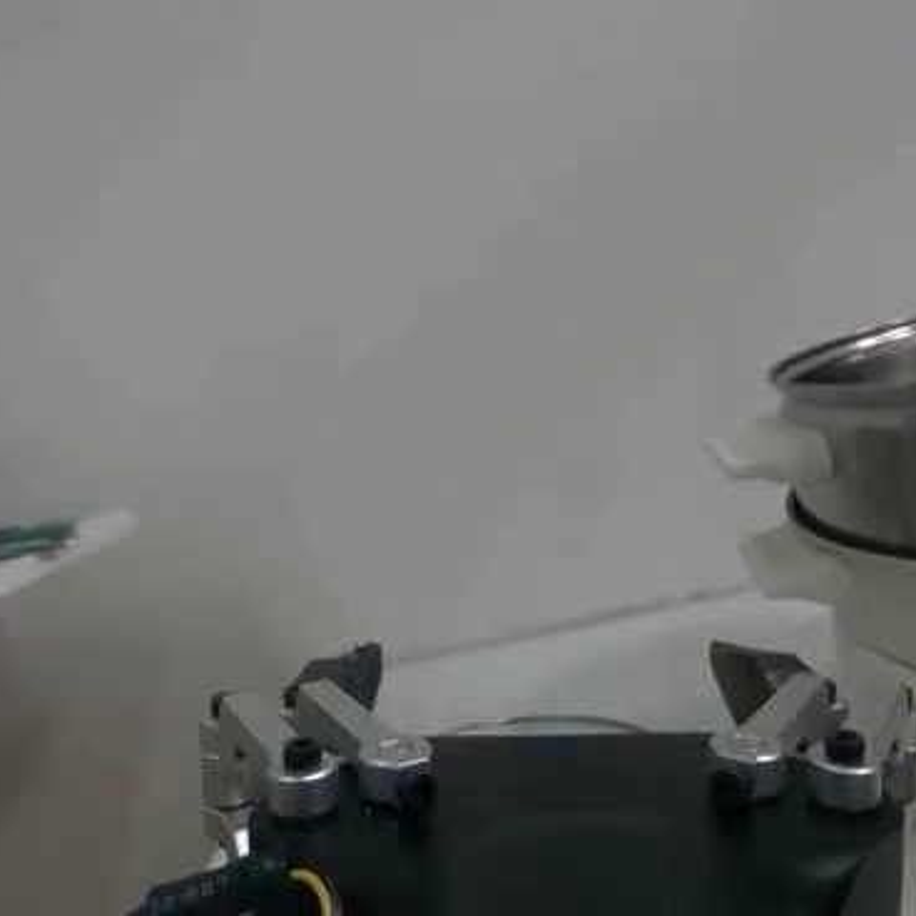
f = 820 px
Length of the handle near <777, 449>?
55 mm

